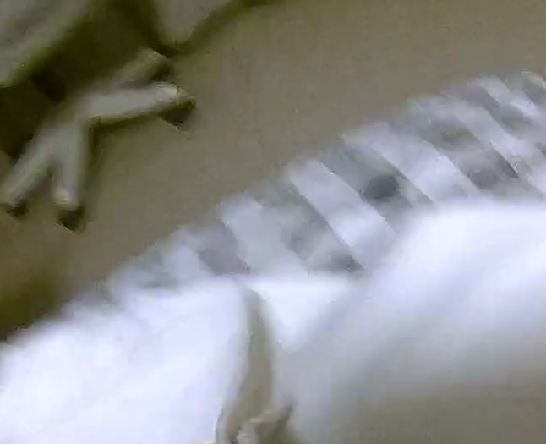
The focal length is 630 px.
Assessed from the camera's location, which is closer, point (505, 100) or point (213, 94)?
point (505, 100)

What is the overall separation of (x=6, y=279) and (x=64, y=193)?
0.239m

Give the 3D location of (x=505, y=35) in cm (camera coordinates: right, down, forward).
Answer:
(41.2, -34.0, 103.9)

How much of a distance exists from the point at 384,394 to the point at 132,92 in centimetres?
129.6

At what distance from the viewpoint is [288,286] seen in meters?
0.230

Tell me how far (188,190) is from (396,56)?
0.466m

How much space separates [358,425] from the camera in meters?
0.166

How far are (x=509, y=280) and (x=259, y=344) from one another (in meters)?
0.082

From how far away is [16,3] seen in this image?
1.081 m

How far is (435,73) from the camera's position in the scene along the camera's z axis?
105.7cm

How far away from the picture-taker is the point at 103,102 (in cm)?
139.2

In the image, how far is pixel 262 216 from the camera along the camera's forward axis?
0.284 m

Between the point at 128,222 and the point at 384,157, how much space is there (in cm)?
98.0

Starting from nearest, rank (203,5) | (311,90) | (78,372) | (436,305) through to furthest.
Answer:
(436,305), (78,372), (311,90), (203,5)

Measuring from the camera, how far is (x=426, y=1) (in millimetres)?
1241

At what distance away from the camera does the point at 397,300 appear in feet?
0.638

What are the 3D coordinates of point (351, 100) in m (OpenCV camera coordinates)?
(0.140, -0.220, 1.115)

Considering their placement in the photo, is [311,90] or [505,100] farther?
[311,90]

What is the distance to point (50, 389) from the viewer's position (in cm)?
25.1

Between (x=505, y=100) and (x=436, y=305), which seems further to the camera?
(x=505, y=100)

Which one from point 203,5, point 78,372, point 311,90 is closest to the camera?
point 78,372

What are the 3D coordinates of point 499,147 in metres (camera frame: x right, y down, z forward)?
(0.092, -0.032, 0.246)
